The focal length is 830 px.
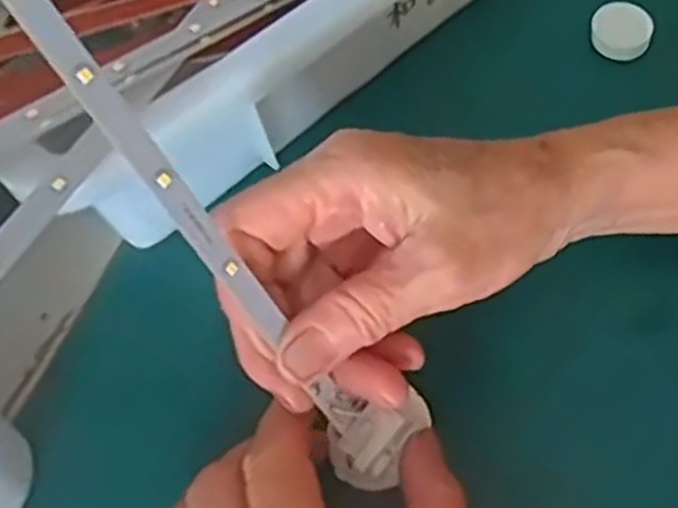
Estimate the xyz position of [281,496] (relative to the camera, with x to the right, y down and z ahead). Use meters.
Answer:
(-0.014, 0.071, 0.270)

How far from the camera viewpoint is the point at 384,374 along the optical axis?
28.3cm

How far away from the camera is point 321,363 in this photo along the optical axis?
0.884ft

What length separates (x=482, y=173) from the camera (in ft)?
0.87

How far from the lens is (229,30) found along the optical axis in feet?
1.11

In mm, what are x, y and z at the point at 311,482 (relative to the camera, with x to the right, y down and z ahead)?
(-6, 69, 273)

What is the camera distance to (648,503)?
0.31 metres

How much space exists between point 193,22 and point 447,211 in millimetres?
140

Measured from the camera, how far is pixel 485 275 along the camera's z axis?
0.849ft

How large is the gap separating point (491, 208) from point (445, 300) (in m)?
0.03

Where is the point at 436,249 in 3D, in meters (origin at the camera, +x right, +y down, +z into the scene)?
(0.030, -0.001, 0.257)

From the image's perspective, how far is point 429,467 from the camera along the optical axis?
0.29 meters

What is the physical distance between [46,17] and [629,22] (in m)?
0.28

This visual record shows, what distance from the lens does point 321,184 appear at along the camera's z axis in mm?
261

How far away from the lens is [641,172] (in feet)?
0.92

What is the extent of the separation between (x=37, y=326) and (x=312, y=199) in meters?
0.17

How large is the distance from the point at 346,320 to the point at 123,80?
123 millimetres
